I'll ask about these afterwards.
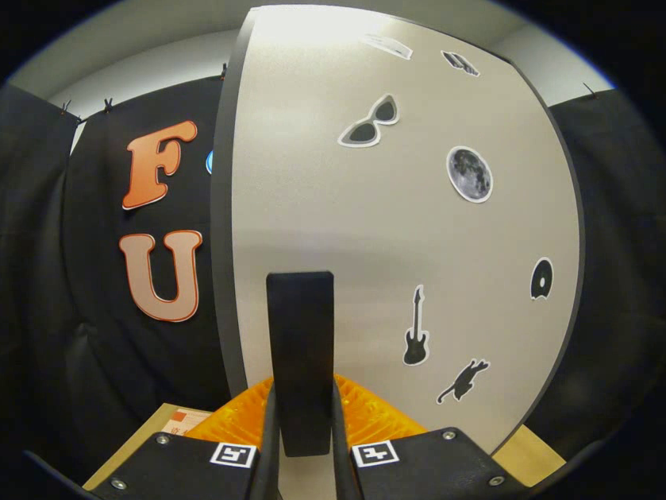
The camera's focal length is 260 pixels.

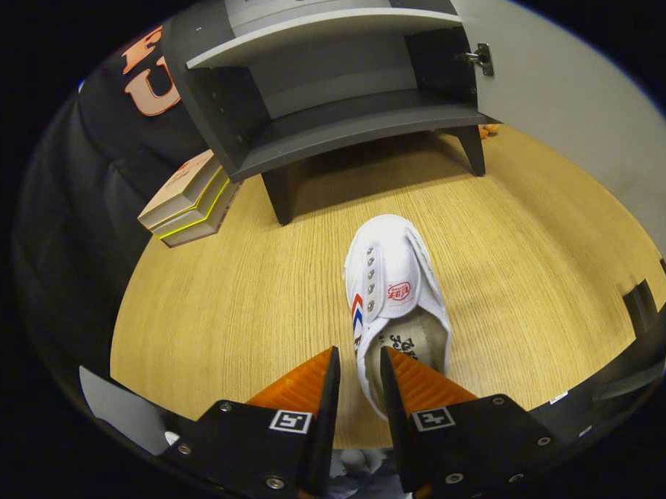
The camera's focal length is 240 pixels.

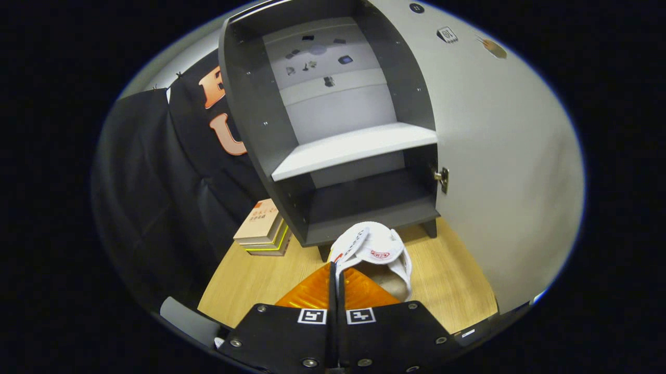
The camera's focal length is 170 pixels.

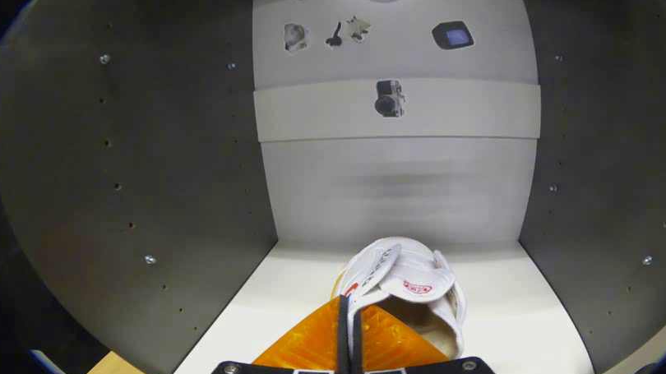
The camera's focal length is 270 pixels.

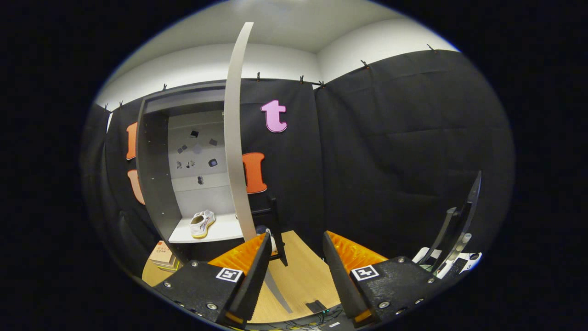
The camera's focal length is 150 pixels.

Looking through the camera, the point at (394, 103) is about 0.605m away.
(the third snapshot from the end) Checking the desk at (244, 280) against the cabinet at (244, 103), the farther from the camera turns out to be the desk.
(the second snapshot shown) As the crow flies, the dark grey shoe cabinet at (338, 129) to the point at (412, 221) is 0.164m.
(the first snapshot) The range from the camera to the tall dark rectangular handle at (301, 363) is 0.114m.
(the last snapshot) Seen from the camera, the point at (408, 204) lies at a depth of 0.632m.
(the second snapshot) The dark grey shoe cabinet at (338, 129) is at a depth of 0.266m.
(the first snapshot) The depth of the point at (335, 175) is 0.144m.
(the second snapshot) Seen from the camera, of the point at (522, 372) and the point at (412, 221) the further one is the point at (412, 221).
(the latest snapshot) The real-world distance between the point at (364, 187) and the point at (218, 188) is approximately 0.848m.
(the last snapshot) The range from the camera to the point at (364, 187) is 0.895m.
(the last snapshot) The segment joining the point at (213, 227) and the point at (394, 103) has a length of 1.091m.
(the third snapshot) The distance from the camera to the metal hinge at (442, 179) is 0.294m.
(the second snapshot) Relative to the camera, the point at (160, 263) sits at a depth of 0.433m.
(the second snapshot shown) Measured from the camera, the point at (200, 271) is 0.359m away.
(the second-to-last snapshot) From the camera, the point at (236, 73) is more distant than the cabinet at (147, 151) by 0.098m.
